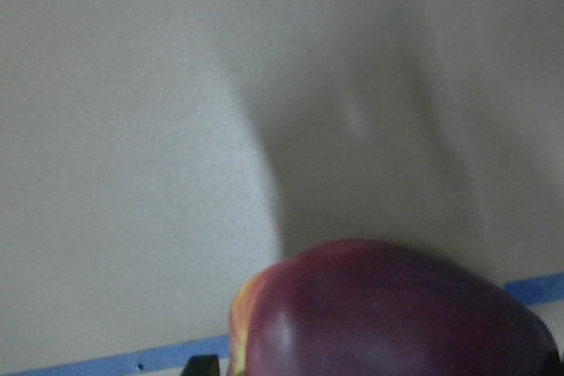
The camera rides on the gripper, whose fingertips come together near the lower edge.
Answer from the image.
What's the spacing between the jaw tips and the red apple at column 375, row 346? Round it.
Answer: approx. 2 cm
